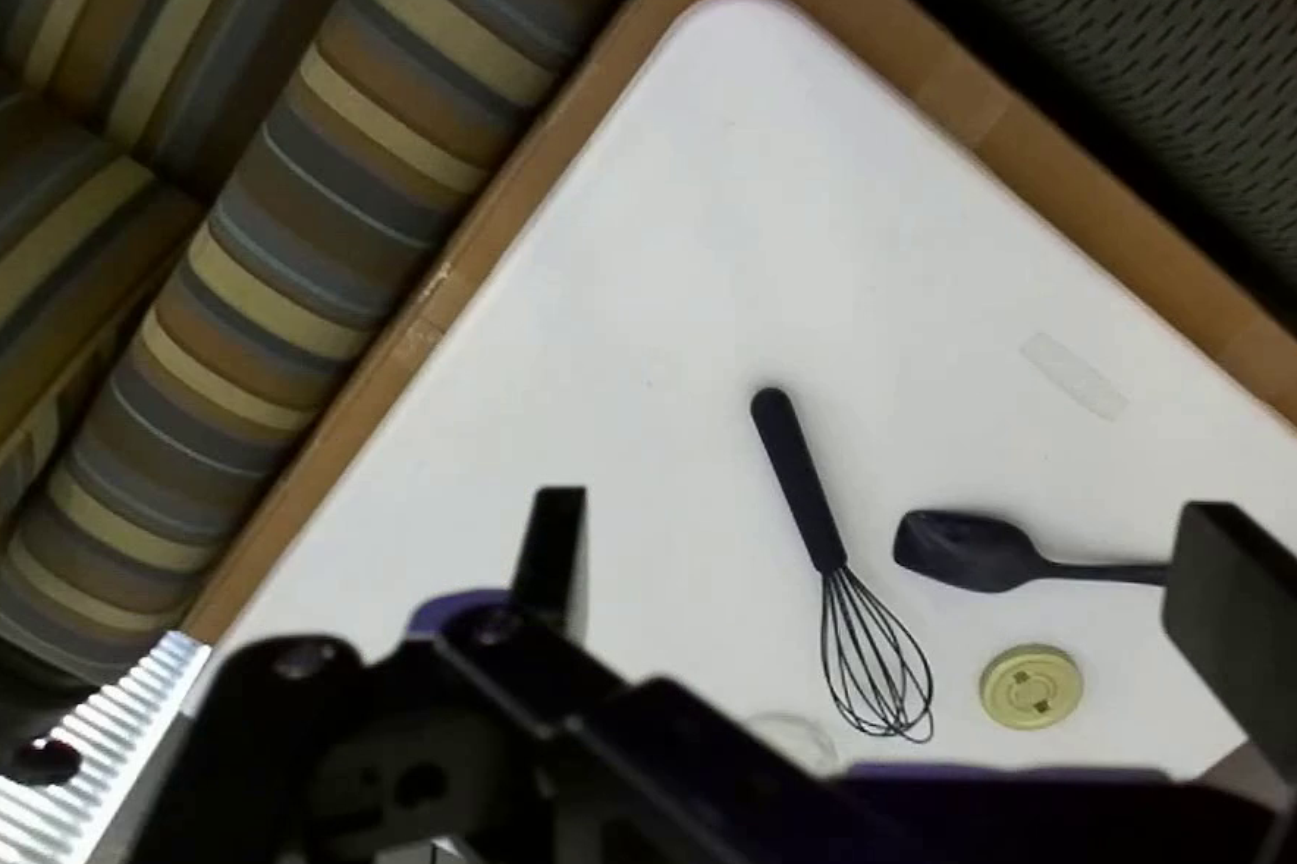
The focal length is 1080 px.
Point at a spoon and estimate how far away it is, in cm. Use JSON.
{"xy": [982, 552], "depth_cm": 65.6}
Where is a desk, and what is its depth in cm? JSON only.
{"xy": [658, 461], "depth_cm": 65.6}
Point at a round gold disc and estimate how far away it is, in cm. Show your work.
Position in the image: (1032, 687)
Endpoints: (979, 687), (1083, 687)
Span in the image = 1083 - 979 = 104 px
Actual span ≈ 6.9 cm
Distance from the camera = focal length · actual span / span in the image = 1080 · 6.9 / 104 = 71.7 cm
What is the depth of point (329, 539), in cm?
68.3
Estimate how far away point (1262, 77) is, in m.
0.598
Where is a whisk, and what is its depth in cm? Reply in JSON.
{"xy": [834, 565], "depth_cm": 66.3}
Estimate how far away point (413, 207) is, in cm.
64.3
